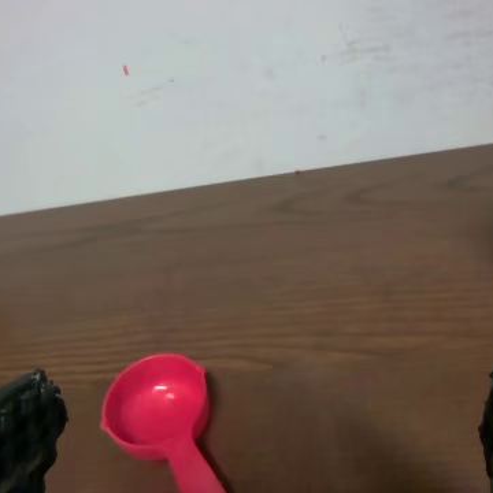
To get farther from the red scoop at (155,406), which way should the gripper slide sideways in the camera's view, left or right?
a: left b: right
b
If you counted objects on each side of the photo's vertical midline, which side's count, left or right, would leave out the red scoop at (155,406)?
a: left b: right
b
